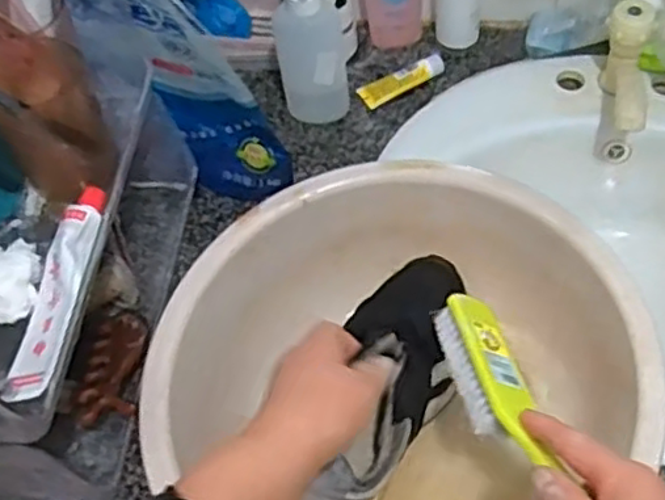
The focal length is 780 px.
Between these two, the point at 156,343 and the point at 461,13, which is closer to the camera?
the point at 156,343

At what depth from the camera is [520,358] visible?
0.604 m

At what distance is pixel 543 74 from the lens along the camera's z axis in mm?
819

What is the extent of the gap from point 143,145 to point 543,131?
0.388 metres

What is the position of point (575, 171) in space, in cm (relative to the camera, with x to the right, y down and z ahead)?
(25.4, -8.3, 79.4)

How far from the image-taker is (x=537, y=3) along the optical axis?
85.7cm

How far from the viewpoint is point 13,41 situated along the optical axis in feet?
1.879

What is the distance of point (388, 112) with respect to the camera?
0.815 m

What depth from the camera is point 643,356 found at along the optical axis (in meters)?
0.483

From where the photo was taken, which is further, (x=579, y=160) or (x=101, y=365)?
(x=579, y=160)

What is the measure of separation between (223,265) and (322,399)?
0.183 m

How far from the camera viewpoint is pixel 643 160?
786 millimetres

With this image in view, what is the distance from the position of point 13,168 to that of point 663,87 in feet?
2.050

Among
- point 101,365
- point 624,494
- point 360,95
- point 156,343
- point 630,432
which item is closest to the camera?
point 624,494

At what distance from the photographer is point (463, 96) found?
81.2cm

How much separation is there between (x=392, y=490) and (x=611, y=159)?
1.401 feet

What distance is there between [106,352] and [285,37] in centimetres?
32.0

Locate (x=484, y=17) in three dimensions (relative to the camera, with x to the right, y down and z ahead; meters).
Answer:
(0.174, -0.264, 0.882)

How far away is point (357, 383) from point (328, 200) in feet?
0.615

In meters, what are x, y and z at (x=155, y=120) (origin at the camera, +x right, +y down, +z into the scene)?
(-0.151, -0.112, 0.699)

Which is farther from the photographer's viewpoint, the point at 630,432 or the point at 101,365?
the point at 101,365

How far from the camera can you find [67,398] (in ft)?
2.053

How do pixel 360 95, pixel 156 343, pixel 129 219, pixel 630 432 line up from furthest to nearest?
pixel 360 95 > pixel 129 219 > pixel 156 343 > pixel 630 432
